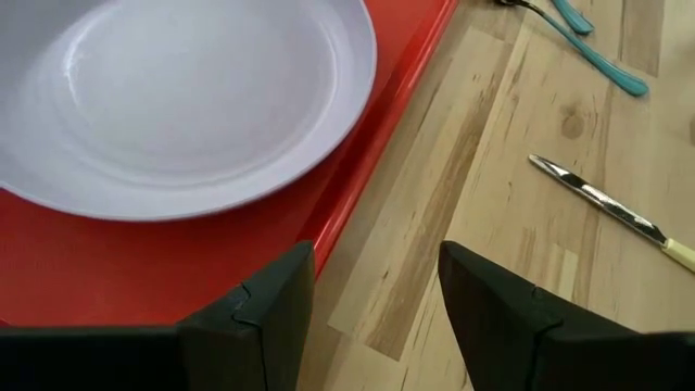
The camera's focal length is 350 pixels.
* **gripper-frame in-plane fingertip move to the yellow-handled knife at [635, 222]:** Right 19.1cm, down 4.3cm
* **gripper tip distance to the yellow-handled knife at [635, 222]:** 23.4cm
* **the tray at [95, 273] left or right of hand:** Left
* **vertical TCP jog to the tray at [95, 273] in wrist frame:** Down 4.5cm
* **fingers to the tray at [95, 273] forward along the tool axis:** 6.3cm
